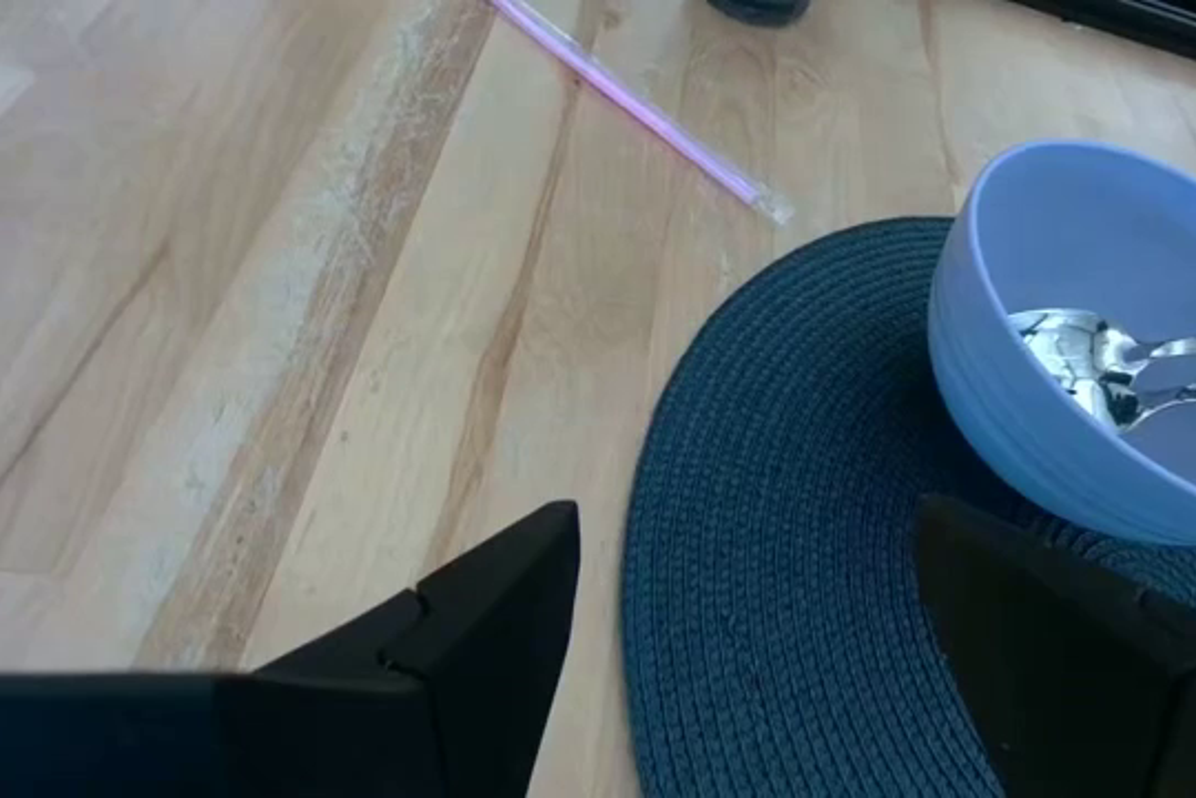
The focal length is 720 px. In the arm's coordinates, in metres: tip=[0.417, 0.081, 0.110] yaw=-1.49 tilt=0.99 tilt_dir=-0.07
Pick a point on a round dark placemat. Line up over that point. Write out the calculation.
Round dark placemat: pixel (791, 694)
Spot straight below the gripper: (629, 692)
Gap right in the image ≈ 0.048 m
Gap up in the image ≈ 0.002 m
Image right, in the arm's axes = (cos(yaw), sin(yaw)) = (cos(-1.49), sin(-1.49)) = (0.081, -0.997)
Image up, in the arm's axes = (-sin(yaw), cos(yaw)) = (0.997, 0.081)
Move = gap right × image right + gap up × image up = 0.048 × (0.081, -0.997) + 0.002 × (0.997, 0.081) = (0.006, -0.048) m
Goal = tip + move = (0.417, 0.081) + (0.006, -0.048) = (0.423, 0.033) m
Distance to move = √(0.006² + (-0.048)²) = 0.048 m
Lined up before moving (within 0.02 m)? 0.048 ≥ 0.02, so no
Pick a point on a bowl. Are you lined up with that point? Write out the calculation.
Bowl: pixel (1093, 231)
Spot straight below the gripper: (629, 692)
Gap right in the image ≈ 0.167 m
Gap up in the image ≈ 0.165 m
Image right, in the arm's axes = (cos(yaw), sin(yaw)) = (cos(-1.49), sin(-1.49)) = (0.081, -0.997)
Image up, in the arm's axes = (-sin(yaw), cos(yaw)) = (0.997, 0.081)
Move = gap right × image right + gap up × image up = 0.167 × (0.081, -0.997) + 0.165 × (0.997, 0.081) = (0.178, -0.153) m
Goal = tip + move = (0.417, 0.081) + (0.178, -0.153) = (0.595, -0.072) m
Distance to move = √(0.178² + (-0.153)²) = 0.235 m
Lined up (within 0.02 m)? 0.235 ≥ 0.02, so no
